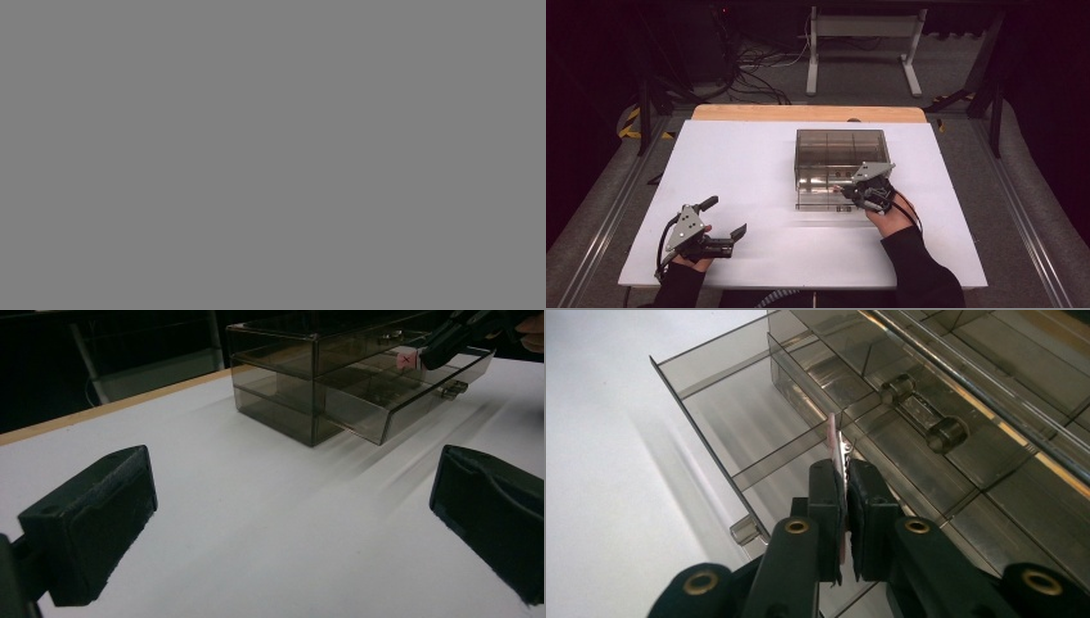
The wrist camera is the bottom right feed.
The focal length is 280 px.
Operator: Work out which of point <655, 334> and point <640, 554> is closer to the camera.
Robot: point <640, 554>
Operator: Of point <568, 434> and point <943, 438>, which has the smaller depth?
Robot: point <943, 438>
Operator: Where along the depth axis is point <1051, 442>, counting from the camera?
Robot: 7.8 centimetres
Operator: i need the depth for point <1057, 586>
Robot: 5.3 centimetres
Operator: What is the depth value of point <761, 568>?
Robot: 5.7 centimetres
